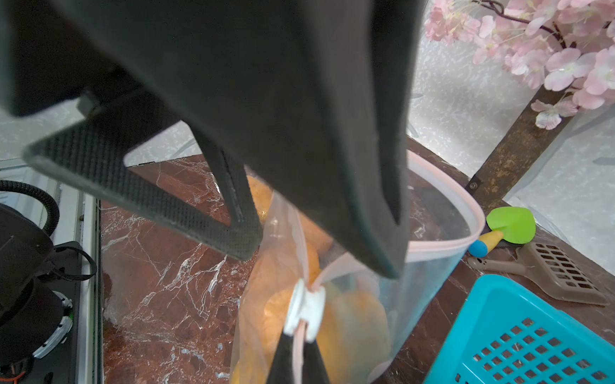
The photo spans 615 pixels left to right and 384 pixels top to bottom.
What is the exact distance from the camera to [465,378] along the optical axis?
0.873 feet

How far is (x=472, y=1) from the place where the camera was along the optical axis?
33.7 centimetres

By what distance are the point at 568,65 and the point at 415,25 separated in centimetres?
36.3

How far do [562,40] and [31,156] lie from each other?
45.7cm

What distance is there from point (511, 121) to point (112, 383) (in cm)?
74.4

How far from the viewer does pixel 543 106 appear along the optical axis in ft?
1.024

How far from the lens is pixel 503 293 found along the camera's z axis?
23.6 cm

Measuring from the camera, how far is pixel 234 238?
0.339ft

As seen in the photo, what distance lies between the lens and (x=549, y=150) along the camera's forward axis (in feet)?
1.584

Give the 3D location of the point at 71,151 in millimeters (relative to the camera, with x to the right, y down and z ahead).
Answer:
(-68, -11, 65)

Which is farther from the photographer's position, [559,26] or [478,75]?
[478,75]

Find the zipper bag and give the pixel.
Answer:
(437,276)

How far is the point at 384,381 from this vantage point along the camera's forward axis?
0.252m

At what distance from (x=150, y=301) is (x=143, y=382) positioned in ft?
0.250

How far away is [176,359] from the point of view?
0.232 meters

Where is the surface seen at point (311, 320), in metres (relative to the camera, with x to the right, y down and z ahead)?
(0.001, 0.043, 0.084)

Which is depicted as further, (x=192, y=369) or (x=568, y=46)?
(x=568, y=46)

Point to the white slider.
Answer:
(305, 309)

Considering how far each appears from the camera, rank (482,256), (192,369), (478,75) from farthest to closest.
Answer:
(478,75) > (482,256) > (192,369)
